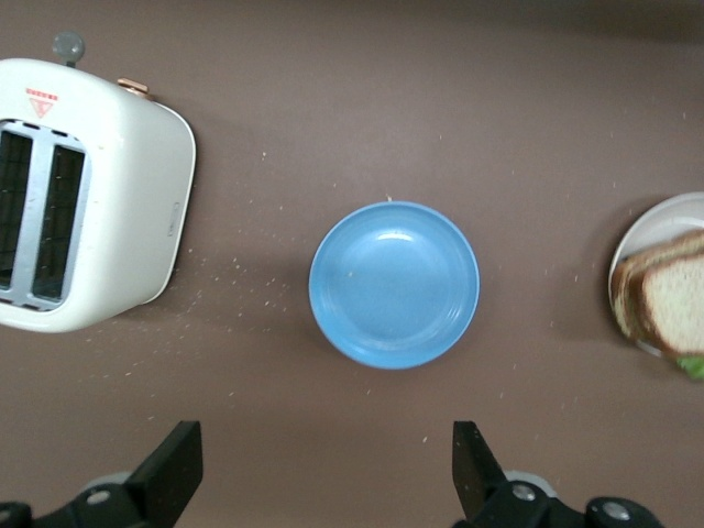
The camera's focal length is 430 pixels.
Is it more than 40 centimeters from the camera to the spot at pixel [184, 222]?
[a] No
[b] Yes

[b] Yes

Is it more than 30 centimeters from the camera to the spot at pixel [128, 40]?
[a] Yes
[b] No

[a] Yes

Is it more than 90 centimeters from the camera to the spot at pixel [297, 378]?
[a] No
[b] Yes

[a] No

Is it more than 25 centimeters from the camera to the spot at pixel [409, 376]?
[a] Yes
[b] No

[a] Yes

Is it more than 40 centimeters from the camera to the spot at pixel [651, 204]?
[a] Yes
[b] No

[a] Yes

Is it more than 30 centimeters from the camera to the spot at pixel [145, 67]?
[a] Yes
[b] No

[a] Yes

